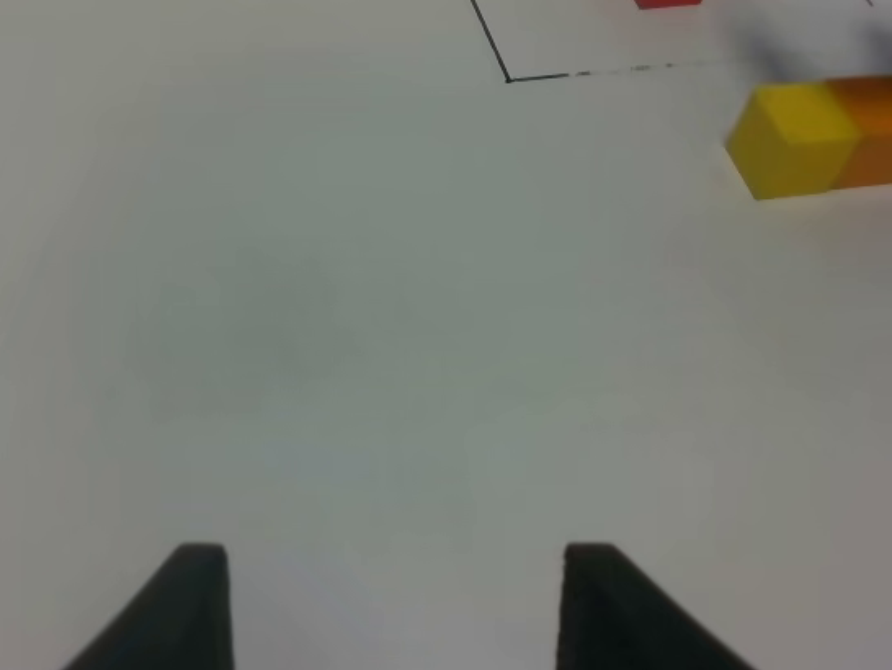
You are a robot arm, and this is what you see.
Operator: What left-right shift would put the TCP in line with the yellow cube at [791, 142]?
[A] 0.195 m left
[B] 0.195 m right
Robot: B
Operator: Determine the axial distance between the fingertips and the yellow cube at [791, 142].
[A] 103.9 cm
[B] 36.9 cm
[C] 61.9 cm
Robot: B
